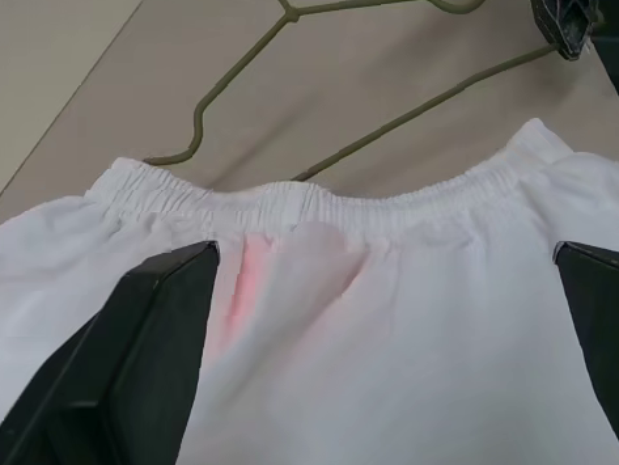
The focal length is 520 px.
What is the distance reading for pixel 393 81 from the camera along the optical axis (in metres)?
0.33

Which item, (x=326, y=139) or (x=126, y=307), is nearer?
(x=126, y=307)

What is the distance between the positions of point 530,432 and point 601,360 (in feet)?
0.29

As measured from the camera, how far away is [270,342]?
0.20 meters

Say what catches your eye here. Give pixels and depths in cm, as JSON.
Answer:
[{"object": "waistband", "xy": [348, 203], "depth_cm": 24.8}]

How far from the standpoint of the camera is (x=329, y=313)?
204mm

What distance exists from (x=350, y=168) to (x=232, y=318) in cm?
11.6

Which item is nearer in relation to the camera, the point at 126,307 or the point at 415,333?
the point at 126,307

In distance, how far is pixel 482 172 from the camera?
0.24m

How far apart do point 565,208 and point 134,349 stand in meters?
0.20

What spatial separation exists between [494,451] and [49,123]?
382mm

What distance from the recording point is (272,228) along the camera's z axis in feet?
0.81

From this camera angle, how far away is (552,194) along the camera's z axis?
0.22 m

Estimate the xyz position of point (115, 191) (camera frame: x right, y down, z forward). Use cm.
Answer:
(-10.2, -2.2, 27.8)

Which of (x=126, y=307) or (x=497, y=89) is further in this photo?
(x=497, y=89)

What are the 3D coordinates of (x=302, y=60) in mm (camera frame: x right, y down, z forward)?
(-5, -125, 377)

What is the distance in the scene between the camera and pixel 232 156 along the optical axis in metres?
0.32

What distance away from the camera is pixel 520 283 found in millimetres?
199
